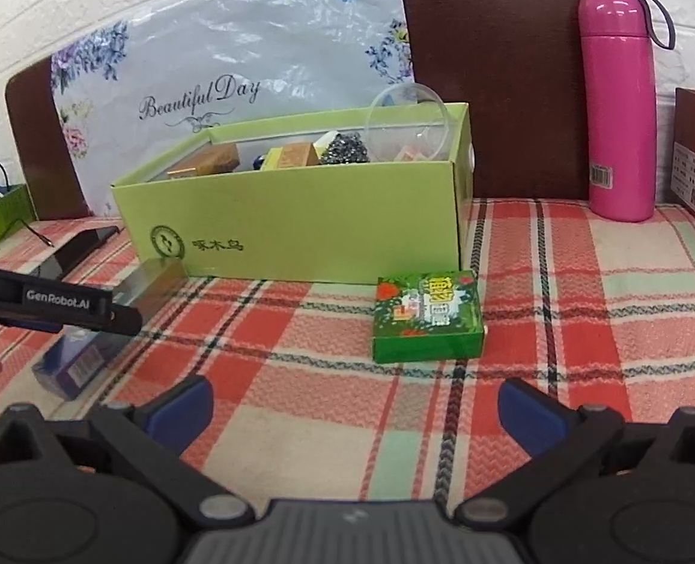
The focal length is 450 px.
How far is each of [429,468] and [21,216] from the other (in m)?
0.756

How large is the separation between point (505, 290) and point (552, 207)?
0.130 meters

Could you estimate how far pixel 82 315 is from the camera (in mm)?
201

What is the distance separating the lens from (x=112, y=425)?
7.6cm

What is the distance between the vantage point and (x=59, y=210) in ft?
1.979

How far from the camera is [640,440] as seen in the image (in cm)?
7.2

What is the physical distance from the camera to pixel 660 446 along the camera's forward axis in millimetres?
65

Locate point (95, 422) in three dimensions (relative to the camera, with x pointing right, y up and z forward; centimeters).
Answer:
(-5.0, -2.8, 7.6)

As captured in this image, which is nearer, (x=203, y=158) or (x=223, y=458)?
(x=223, y=458)

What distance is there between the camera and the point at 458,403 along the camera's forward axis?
8.32 inches

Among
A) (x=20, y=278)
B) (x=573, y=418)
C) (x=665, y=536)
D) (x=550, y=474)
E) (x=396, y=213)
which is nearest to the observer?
(x=665, y=536)

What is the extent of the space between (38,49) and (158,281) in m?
0.496

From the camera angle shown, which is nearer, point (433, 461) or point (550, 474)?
point (550, 474)

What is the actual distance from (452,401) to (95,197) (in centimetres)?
56.9

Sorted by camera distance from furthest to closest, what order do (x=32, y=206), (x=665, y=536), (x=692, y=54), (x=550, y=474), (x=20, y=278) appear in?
(x=32, y=206)
(x=692, y=54)
(x=20, y=278)
(x=550, y=474)
(x=665, y=536)

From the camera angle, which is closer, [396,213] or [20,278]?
[20,278]

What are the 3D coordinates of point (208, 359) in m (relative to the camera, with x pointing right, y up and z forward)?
(-0.086, -0.048, 0.267)

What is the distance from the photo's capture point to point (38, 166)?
573mm

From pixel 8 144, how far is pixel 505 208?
0.785 meters

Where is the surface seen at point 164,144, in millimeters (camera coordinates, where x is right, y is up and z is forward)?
(-219, 163, 485)

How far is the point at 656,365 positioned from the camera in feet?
0.650

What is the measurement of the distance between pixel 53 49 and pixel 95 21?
103mm

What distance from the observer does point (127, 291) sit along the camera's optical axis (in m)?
0.308
